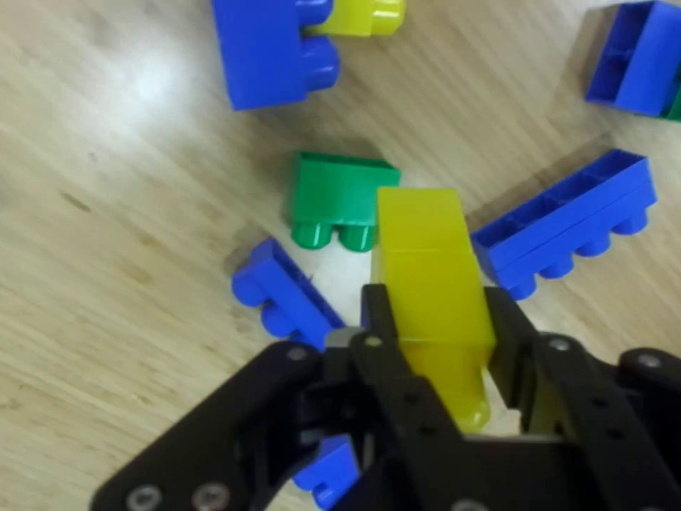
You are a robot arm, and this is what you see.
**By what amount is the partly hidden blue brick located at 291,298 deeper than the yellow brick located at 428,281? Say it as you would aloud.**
Seven inches

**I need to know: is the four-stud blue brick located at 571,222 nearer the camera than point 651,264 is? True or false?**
True

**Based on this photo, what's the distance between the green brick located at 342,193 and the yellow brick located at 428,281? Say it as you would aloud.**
Six inches

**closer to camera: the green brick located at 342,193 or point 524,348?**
Point 524,348

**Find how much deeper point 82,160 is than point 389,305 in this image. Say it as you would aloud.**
Six inches

